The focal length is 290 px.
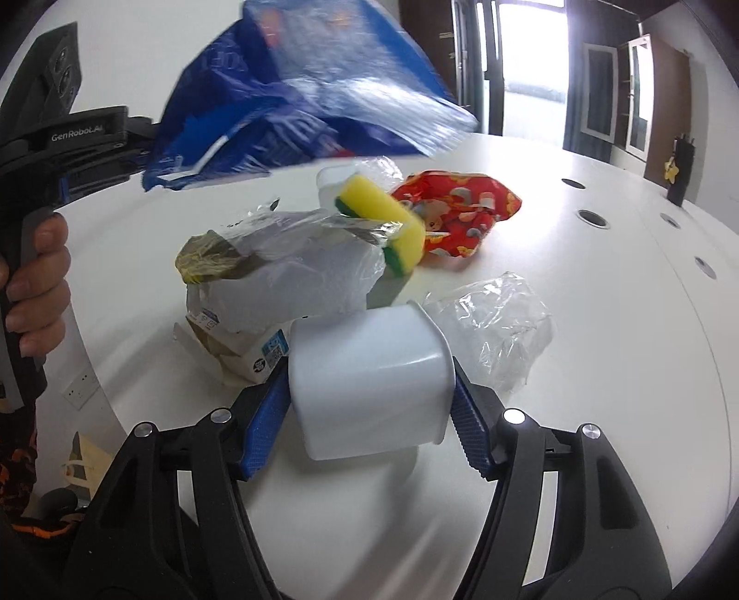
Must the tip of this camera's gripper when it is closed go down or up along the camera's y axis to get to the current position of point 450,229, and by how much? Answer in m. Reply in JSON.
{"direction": "up", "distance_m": 0.090}

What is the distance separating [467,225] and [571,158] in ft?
2.526

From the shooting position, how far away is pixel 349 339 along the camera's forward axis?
0.100 meters

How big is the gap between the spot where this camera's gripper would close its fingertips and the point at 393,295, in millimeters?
102

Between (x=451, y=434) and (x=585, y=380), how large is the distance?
10.2cm

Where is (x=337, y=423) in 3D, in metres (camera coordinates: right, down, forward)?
(-0.011, 0.045, 0.089)

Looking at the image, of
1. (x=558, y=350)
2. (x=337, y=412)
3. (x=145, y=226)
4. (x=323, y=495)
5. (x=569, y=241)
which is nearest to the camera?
(x=337, y=412)

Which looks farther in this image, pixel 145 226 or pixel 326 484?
pixel 145 226

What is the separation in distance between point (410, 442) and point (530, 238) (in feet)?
0.885

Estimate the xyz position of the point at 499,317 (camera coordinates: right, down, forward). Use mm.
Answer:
(67, 13, 132)

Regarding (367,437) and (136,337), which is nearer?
(367,437)

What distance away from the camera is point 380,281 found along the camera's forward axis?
0.237m

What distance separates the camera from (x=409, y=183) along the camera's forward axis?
0.262 m

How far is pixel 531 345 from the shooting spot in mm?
127

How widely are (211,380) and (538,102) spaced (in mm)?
3494

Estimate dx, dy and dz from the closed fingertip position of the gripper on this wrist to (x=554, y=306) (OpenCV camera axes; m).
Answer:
(0.152, -0.024, 0.066)

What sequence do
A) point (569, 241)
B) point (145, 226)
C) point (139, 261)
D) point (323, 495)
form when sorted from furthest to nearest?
point (145, 226) > point (139, 261) > point (569, 241) > point (323, 495)

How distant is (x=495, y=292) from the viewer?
142 millimetres

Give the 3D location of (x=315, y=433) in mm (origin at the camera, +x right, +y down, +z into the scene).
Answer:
(-19, 51, 90)

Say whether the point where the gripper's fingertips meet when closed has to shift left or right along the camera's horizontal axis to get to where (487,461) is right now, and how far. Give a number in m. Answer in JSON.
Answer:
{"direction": "right", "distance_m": 0.031}

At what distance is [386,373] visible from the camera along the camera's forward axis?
0.090 metres

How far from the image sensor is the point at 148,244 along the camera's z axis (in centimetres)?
37.6

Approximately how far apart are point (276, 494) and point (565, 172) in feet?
2.437

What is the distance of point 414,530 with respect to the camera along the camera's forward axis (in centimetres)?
9.5

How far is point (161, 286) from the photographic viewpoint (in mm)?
267

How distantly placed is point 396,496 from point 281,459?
0.063 meters

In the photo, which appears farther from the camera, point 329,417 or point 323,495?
point 323,495
